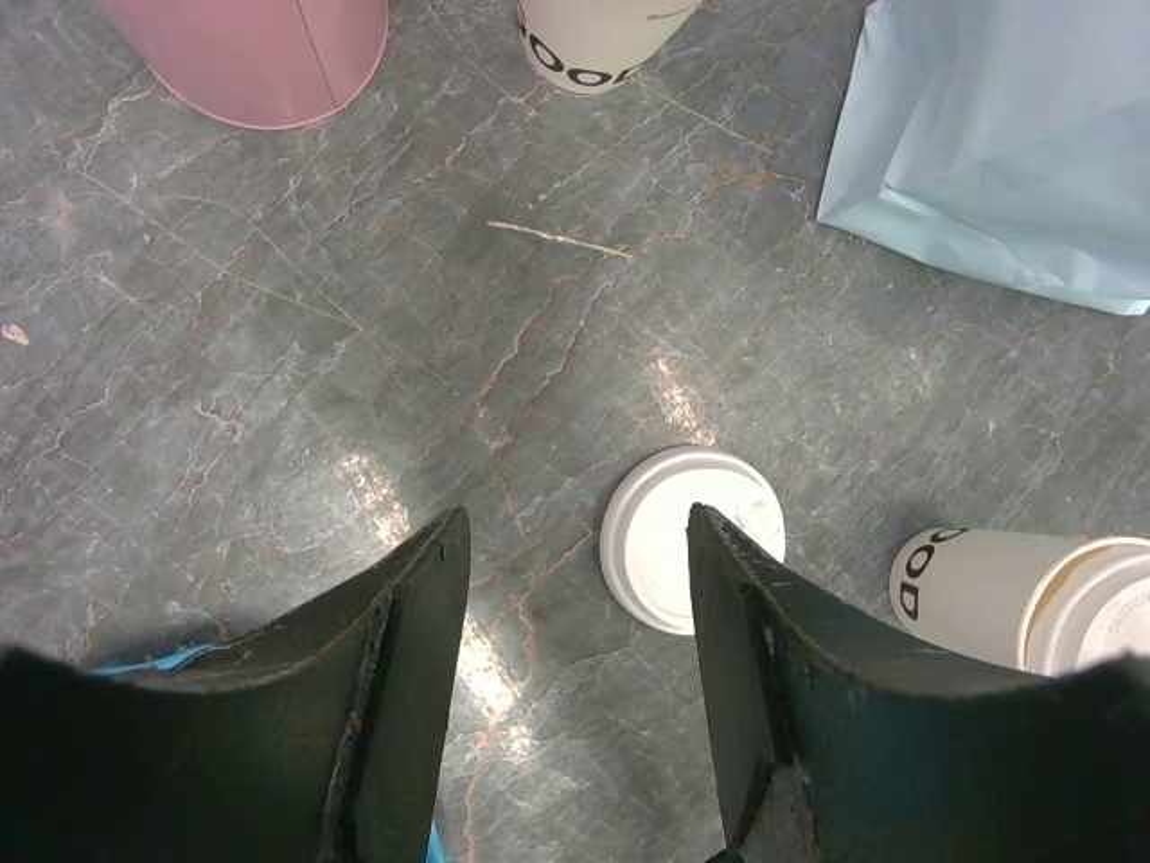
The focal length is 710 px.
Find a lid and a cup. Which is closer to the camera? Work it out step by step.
Lid: at (649, 513), depth: about 32.2 cm
Cup: at (584, 45), depth: about 27.4 cm
Comparison: 27.4 < 32.2
Closer: cup
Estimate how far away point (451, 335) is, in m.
0.322
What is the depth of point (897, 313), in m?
0.365
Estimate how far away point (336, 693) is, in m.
0.069
